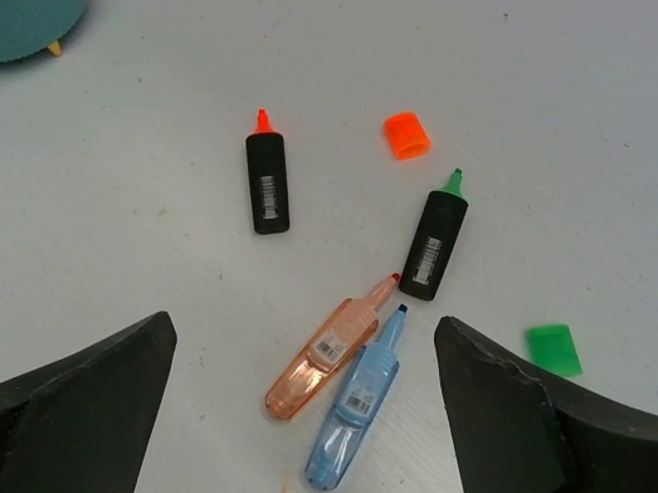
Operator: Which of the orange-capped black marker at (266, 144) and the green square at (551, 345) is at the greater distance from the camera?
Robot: The orange-capped black marker.
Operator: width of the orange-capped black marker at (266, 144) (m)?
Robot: About 0.026 m.
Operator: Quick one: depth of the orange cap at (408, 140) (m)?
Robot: About 0.353 m.
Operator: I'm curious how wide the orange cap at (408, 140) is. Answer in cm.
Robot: About 2.5 cm.
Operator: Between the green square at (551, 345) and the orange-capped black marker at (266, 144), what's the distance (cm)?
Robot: About 22.9 cm.
